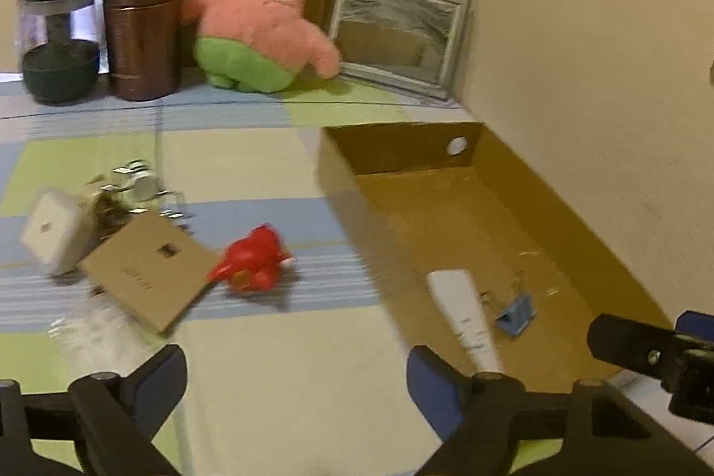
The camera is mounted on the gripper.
Planning a pinch grasp on the red toy fish located at (253, 261): how wide is it?
approx. 4.7 centimetres
what's the real distance the cardboard box located at (417, 210) to the red toy fish located at (253, 261)
approx. 20.9 centimetres
Give me the depth of the red toy fish located at (253, 261).
approx. 35.2 centimetres
